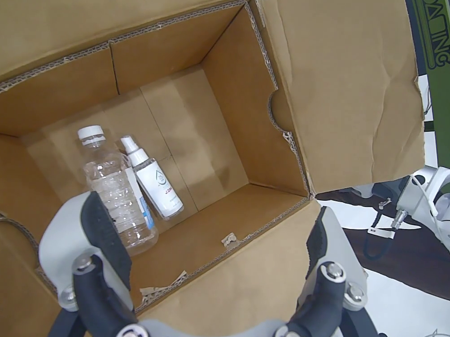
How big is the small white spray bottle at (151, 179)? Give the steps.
True size: about 13.8 cm
Opposite edges: (125, 135), (174, 215)
Size in pixels = sqrt((174 - 125)^2 + (215 - 135)^2) = 94 px
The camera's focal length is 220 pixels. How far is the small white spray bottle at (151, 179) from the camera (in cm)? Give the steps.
Distance = focal length * true size / size in pixels = 220 * 13.8 / 94 = 32.3 cm
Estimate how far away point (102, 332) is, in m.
0.06
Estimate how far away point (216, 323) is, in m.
0.22
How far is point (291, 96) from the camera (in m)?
0.24
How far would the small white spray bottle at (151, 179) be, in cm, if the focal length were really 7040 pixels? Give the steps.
Distance = focal length * true size / size in pixels = 7040 * 13.8 / 94 = 1033.5 cm
